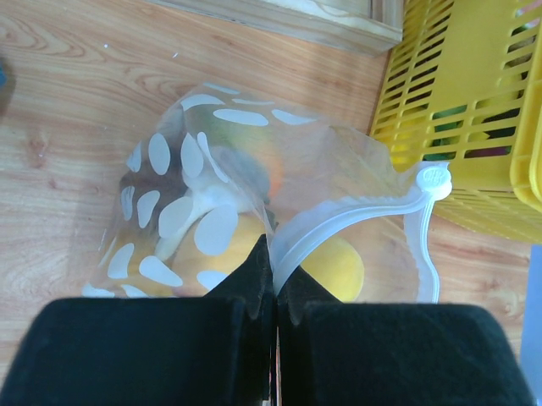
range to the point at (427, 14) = 392 millimeters
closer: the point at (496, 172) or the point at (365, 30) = the point at (496, 172)
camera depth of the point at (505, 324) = 584 millimeters
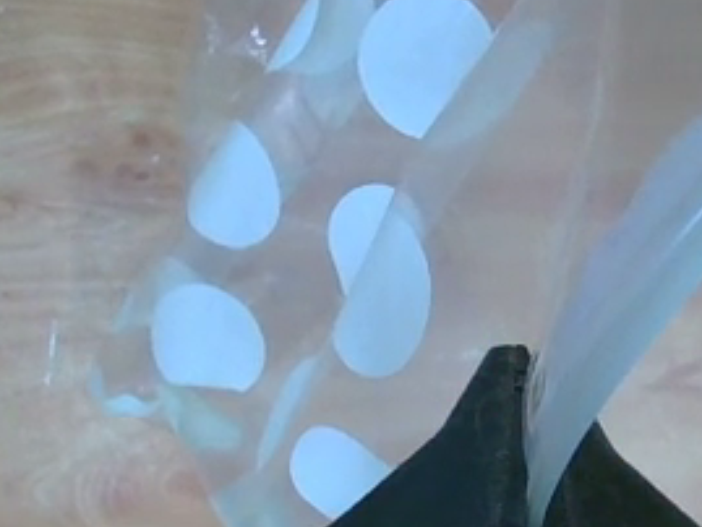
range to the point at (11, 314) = 340 millimeters
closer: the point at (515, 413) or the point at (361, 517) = the point at (361, 517)
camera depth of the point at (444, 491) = 95 millimeters
